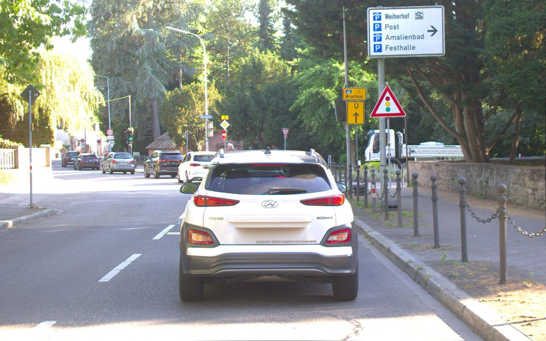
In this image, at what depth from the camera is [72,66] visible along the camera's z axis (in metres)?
41.7

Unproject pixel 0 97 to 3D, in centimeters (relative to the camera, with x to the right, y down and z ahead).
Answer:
(-1208, -308, 4354)

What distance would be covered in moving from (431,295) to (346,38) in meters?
25.3

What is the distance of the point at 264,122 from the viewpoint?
228 feet

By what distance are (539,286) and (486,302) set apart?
3.80ft

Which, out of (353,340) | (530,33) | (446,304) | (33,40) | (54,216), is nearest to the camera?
(353,340)

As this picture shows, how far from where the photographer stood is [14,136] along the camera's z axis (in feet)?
161

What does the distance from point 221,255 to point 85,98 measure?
3492cm

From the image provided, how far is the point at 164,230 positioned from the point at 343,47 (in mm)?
16596

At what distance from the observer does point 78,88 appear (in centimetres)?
4369

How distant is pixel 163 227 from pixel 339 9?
15.5 metres

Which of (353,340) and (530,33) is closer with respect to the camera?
(353,340)

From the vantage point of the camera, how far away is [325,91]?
219ft

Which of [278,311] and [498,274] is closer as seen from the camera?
[278,311]

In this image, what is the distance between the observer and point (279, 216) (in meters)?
9.27

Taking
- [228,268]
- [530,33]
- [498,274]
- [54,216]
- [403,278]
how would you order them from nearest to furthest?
[228,268]
[498,274]
[403,278]
[530,33]
[54,216]

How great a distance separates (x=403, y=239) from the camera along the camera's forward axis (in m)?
15.8

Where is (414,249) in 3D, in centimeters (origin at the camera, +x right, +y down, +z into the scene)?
(211, 121, 1433)

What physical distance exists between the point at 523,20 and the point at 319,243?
1433 centimetres

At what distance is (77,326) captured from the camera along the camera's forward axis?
28.3 ft

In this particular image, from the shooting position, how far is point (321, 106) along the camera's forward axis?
67.5m

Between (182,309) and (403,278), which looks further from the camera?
(403,278)

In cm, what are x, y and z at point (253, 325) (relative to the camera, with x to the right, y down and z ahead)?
(-16, 140, 866)
